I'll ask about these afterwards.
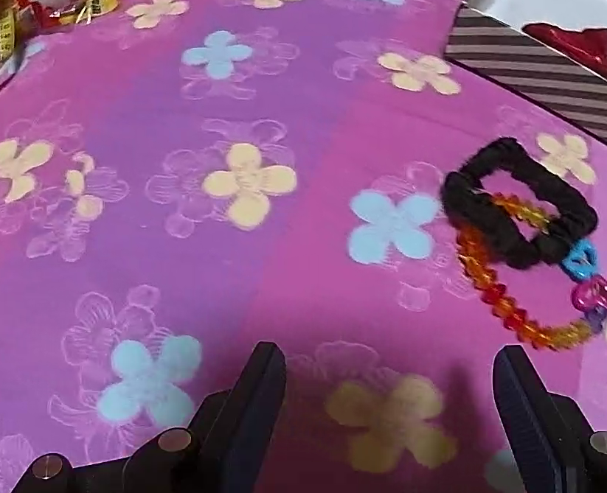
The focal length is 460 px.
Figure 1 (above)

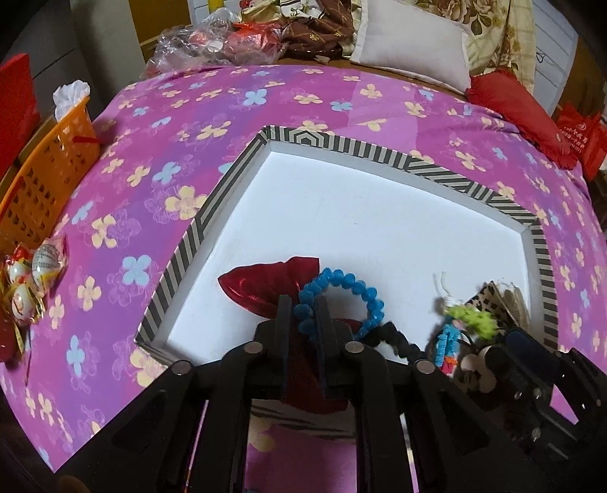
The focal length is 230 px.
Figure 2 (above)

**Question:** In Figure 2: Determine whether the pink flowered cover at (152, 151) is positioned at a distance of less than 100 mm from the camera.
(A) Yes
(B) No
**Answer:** B

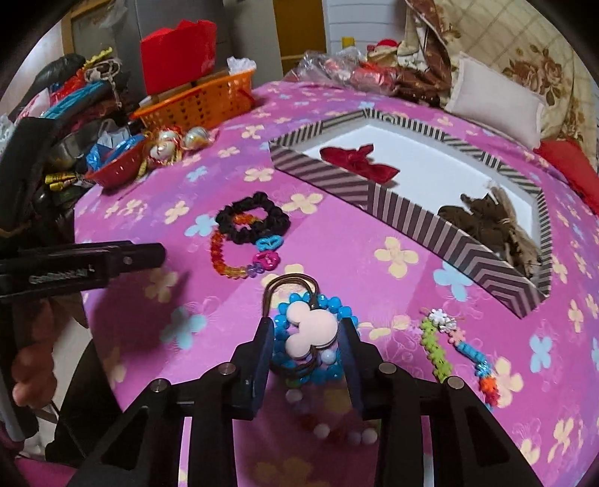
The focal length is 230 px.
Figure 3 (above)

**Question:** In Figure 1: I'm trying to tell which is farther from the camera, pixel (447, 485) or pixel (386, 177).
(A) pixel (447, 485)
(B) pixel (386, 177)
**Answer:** B

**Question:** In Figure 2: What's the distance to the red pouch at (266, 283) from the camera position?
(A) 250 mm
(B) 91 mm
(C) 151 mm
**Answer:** C

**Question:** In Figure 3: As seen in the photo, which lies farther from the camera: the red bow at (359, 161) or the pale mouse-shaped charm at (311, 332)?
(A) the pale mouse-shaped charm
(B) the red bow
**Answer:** B

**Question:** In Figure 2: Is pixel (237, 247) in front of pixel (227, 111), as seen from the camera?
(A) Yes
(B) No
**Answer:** A

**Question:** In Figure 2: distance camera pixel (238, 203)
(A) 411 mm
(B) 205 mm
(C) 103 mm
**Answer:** B

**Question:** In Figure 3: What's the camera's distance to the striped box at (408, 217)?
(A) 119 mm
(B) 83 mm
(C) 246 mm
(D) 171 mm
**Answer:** D

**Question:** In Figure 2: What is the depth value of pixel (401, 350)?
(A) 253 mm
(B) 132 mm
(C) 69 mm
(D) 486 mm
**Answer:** B

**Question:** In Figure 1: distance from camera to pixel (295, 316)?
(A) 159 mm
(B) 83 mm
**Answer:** A

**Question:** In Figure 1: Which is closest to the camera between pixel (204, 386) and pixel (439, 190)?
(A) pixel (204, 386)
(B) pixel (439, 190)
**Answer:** A

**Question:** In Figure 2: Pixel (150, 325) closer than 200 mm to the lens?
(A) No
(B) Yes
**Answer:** B

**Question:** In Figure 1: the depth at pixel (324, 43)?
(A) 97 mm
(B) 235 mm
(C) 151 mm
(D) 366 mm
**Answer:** B

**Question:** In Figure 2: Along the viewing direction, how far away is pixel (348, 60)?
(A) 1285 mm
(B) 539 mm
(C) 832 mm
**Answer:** B

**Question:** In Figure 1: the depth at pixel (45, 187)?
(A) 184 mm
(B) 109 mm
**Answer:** A

